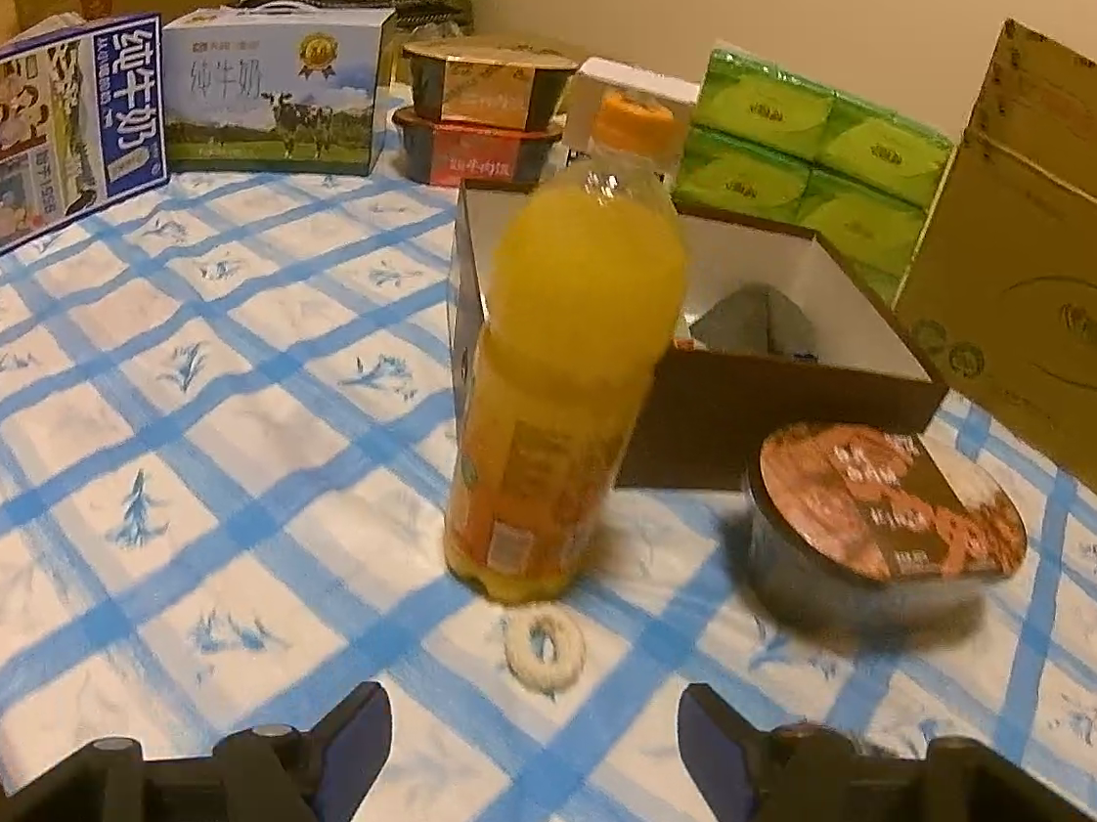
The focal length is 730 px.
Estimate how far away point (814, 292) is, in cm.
63.7
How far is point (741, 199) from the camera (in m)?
0.69
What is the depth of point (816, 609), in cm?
41.6
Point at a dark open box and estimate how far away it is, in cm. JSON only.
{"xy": [791, 381], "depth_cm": 44.2}
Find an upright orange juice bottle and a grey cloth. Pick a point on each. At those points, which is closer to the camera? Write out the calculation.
Upright orange juice bottle: pixel (566, 362), depth ≈ 31.0 cm
Grey cloth: pixel (752, 318), depth ≈ 62.2 cm
Compare the depths: 31.0 < 62.2
Closer to the camera: upright orange juice bottle
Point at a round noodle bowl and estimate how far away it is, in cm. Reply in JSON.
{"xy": [889, 518], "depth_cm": 39.7}
